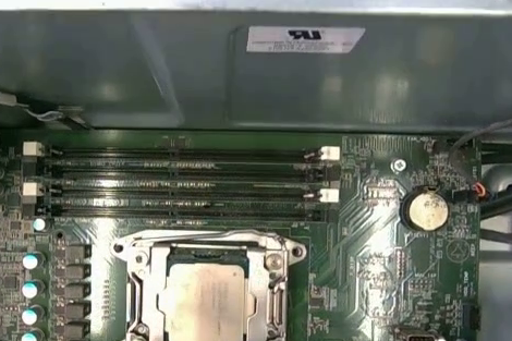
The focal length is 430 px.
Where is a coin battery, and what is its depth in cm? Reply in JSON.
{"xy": [425, 210], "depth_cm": 22.0}
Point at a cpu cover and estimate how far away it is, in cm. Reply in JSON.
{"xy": [273, 304], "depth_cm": 22.2}
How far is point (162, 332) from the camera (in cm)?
22.3
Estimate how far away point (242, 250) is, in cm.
22.4
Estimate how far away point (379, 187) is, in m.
0.226
